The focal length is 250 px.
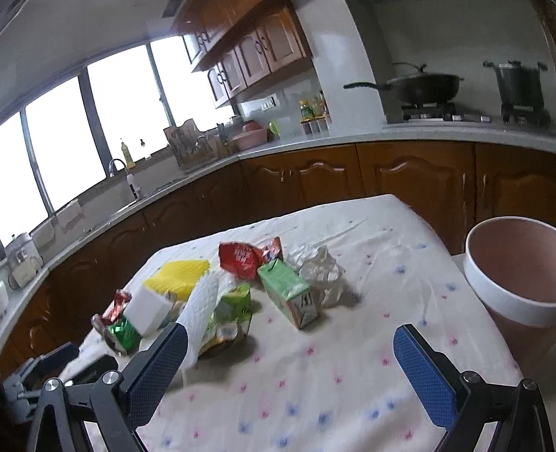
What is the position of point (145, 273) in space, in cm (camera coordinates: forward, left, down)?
(55.4, 33.8, 11.1)

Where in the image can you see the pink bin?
(525,283)

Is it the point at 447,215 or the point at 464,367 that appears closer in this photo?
the point at 464,367

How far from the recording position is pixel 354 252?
358 millimetres

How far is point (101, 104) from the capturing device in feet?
4.93

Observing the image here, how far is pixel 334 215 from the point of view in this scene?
49.5cm

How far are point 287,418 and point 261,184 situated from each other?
4.613 ft

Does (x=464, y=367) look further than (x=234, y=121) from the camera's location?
No

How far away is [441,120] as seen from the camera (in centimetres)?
70.2

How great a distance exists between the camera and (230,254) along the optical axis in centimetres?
37.1

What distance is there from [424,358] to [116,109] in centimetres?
235.0

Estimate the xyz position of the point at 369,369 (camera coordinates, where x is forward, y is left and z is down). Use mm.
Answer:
(179, -80, 124)

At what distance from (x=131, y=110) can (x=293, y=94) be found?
135.8 cm

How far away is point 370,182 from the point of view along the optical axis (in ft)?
2.96

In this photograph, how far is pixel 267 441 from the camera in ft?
0.47

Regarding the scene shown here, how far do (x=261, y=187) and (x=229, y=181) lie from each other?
230 mm

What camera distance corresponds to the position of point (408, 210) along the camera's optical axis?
1.356 ft
